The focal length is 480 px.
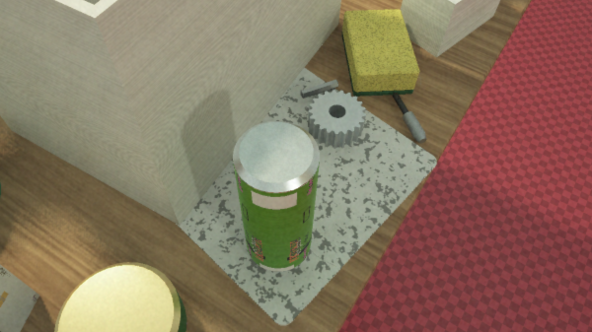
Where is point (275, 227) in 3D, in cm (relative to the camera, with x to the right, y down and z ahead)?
(-1.3, 4.0, 31.5)

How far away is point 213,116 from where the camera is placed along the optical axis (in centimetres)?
37.5

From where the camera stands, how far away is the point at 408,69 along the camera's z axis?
1.543 ft

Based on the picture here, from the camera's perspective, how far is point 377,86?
482 mm

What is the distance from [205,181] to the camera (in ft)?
1.362

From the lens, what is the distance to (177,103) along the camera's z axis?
0.319 metres

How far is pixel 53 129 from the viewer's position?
38.7cm

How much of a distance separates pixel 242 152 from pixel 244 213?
0.179 ft

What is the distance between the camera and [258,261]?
14.87 inches

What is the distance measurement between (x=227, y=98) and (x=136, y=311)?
172 mm

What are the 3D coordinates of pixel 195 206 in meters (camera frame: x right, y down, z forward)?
(-0.087, 0.035, 0.418)

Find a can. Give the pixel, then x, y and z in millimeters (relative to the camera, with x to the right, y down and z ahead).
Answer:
(277, 192), at (-11, 15, 277)

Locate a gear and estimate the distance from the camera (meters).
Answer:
[333,126], 0.440 meters

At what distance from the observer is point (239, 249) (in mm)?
396
